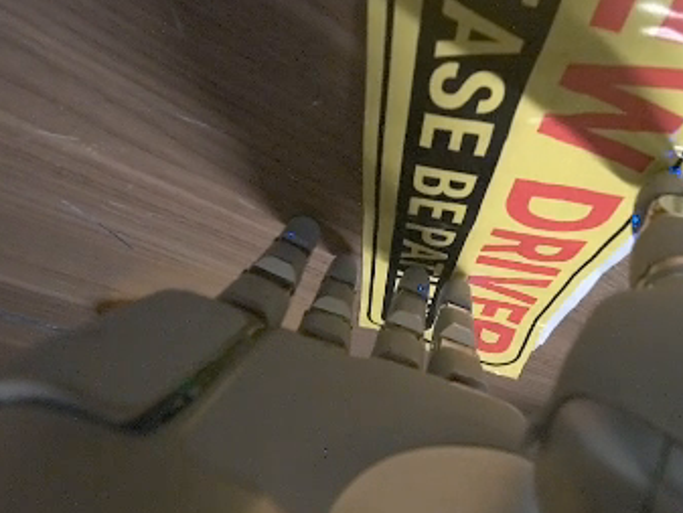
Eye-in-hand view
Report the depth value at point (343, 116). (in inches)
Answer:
5.8 inches or so.
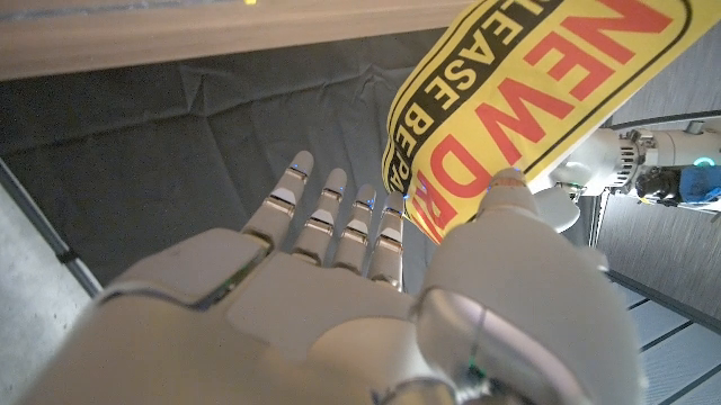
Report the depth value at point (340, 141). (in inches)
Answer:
24.7 inches or so.
